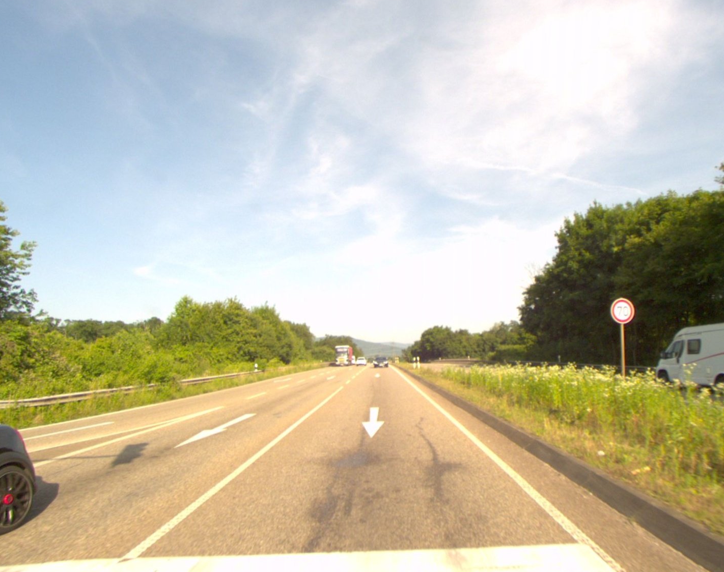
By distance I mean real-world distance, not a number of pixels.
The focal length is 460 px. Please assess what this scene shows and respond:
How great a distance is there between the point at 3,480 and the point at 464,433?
732 centimetres

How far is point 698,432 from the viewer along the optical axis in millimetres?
6788

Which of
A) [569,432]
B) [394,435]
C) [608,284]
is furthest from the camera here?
[608,284]

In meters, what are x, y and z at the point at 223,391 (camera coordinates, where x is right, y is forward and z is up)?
(-7.93, 26.46, -6.16)

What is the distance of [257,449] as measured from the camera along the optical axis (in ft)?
27.3

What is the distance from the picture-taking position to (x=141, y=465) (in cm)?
758

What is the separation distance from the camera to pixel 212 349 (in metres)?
42.0

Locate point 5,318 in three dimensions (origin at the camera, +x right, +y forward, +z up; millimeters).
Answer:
(-15019, 20406, -1522)

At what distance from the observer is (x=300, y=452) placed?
25.8ft

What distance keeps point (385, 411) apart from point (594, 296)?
3038 centimetres

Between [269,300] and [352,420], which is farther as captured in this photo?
[269,300]

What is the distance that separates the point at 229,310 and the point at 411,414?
37.7 metres

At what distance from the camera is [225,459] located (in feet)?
25.0

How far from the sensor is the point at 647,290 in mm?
28643

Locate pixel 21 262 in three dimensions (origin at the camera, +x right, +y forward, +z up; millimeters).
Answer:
(-14189, 20493, 817)

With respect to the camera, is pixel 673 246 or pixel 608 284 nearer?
pixel 673 246

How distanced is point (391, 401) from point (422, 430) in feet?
20.0

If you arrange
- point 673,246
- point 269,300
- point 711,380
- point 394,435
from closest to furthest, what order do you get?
point 394,435
point 711,380
point 673,246
point 269,300

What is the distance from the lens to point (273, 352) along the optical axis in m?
48.9

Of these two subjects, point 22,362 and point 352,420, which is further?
point 22,362

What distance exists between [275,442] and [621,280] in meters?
28.3

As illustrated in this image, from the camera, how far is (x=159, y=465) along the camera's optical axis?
755 centimetres

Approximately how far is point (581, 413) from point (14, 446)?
8.40 metres
